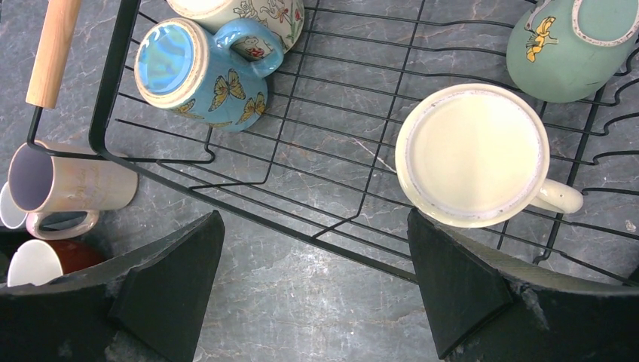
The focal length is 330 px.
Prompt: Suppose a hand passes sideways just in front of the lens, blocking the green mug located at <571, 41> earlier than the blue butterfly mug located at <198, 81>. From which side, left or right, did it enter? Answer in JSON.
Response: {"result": "right"}

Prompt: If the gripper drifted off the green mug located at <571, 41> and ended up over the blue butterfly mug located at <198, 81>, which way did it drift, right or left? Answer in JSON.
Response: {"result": "left"}

